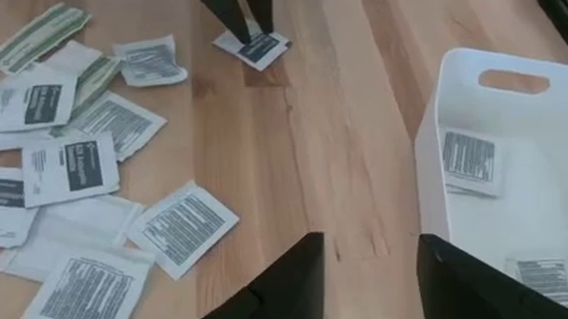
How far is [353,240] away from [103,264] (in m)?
0.161

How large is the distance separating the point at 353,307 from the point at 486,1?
39.4cm

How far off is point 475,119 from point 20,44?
374mm

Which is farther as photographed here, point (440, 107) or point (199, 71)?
point (199, 71)

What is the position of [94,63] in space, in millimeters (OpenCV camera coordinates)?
(-151, -77, 367)

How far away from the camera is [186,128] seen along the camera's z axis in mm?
340

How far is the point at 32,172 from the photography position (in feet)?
1.003

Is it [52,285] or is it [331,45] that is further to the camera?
[331,45]

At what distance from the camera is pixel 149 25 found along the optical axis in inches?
15.83

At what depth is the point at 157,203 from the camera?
30.0cm

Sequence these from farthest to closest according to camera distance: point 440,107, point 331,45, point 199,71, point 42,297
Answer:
point 331,45 → point 199,71 → point 440,107 → point 42,297

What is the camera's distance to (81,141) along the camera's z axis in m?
0.321

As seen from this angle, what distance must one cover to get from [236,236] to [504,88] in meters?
0.242

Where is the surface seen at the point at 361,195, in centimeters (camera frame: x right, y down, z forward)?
(5.9, 2.7, 31.6)

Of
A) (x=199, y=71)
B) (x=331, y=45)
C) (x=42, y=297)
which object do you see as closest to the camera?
(x=42, y=297)

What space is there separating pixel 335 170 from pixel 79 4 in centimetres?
27.7

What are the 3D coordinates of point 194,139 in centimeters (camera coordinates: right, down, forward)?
(-6.6, -1.5, 33.5)

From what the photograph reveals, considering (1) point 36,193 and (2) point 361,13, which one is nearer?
(1) point 36,193

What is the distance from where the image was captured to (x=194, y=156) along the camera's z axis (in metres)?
0.326

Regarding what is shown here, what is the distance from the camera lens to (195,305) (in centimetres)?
26.4

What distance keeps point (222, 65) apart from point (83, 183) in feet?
0.490

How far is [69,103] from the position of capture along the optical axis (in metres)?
0.340

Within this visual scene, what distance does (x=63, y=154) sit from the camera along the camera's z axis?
31.4cm
